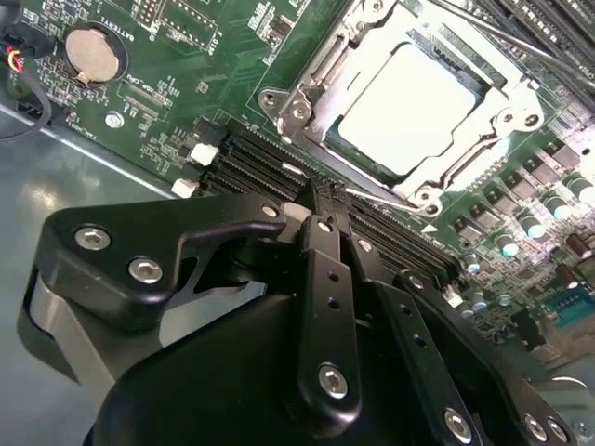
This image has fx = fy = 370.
Question: What's the straight distance from the thin locking lever seen at <381, 197> over to the cpu cover seen at <316, 84>? Answer in a sentence.
Answer: That's roughly 6.3 cm.

Question: Estimate the camera's range to the green circuit board seen at <168, 111>. Answer in a sentence.
Answer: I'd say 15.8 cm.

Question: Give an estimate of the distance between the spot at pixel <509, 85> and the green circuit board seen at <168, 111>. Tell me briefly.
Answer: Best guess: 13.9 cm.

Question: How far away does the spot at pixel <504, 137> sit from the point where this was shot? Tell me briefly.
Answer: Estimated at 15.7 cm.

Question: Estimate depth: the cpu cover seen at <316, 84>. Tell me briefly.
Answer: Depth: 14.2 cm.

Question: Need depth of the thin locking lever seen at <381, 197> from the camera. Tell me briefly.
Answer: About 17.7 cm from the camera.

